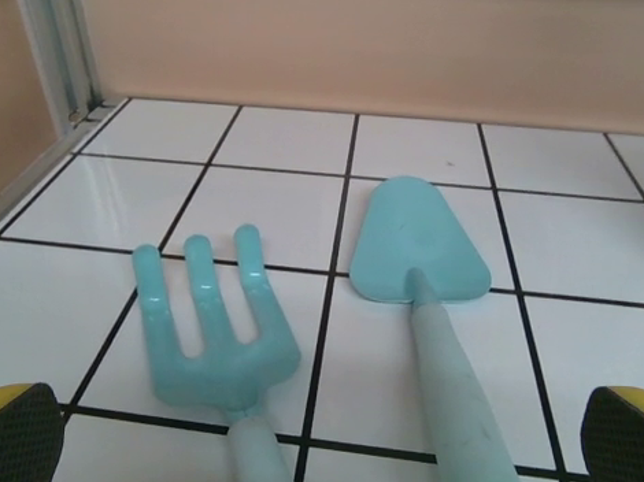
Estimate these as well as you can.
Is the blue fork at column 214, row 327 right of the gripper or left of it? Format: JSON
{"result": "left"}
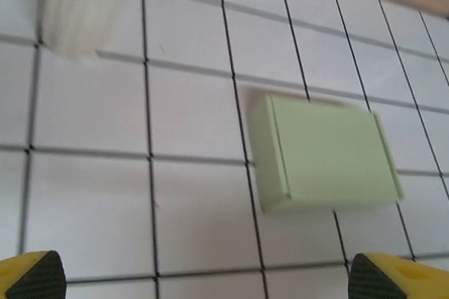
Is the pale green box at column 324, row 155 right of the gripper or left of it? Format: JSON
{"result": "right"}
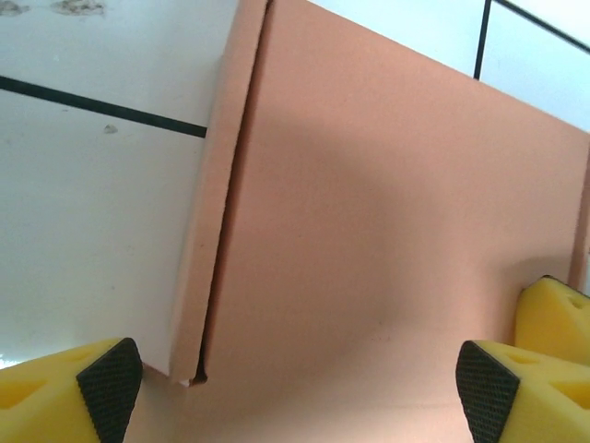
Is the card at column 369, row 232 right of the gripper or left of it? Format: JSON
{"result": "right"}
